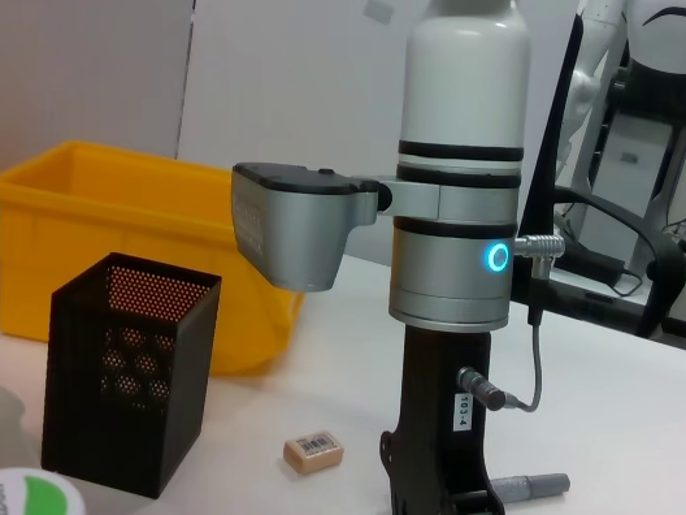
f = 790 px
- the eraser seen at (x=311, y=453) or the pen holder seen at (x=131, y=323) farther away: the eraser
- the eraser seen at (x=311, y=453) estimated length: 35 millimeters
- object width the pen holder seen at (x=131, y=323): 92 millimeters
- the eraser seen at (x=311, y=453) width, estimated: 23 millimeters
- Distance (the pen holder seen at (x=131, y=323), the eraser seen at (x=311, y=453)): 147 millimeters
